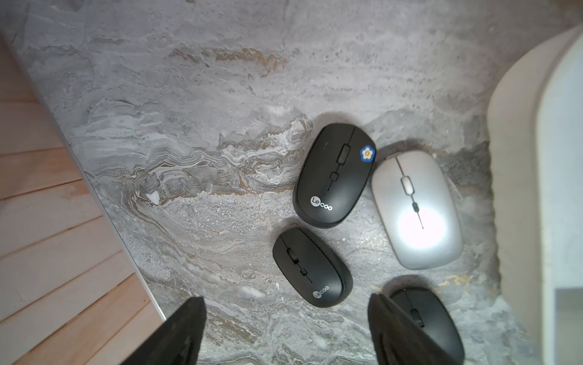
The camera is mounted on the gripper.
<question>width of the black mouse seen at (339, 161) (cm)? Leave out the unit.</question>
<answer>5.7</answer>
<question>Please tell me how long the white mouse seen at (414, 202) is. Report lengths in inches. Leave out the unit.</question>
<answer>4.2</answer>
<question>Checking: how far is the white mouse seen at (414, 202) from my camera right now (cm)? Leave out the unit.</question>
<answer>17.4</answer>
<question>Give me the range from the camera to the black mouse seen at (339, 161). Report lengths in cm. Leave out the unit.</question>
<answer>17.8</answer>
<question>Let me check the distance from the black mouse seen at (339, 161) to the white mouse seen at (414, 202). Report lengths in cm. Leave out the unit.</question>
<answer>7.1</answer>
